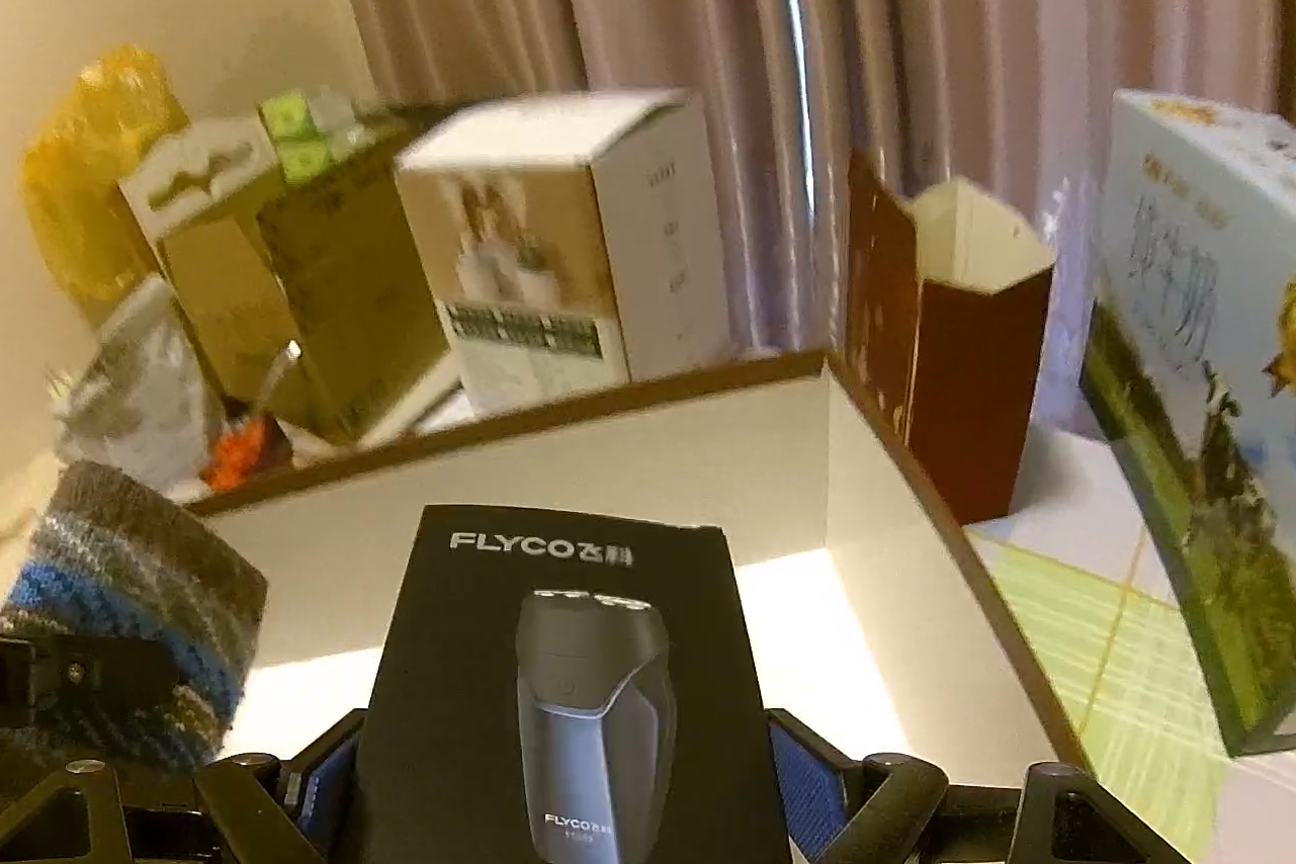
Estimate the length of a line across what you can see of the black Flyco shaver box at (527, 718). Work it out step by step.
Physical size ≈ 6.7 cm
Edge pixels: (369, 714), (767, 726)
Apparent size = √((767 − 369)² + (726 − 714)²) = 398 px
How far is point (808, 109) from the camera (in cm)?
104.7
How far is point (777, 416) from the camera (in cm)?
30.3
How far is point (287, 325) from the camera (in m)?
0.989
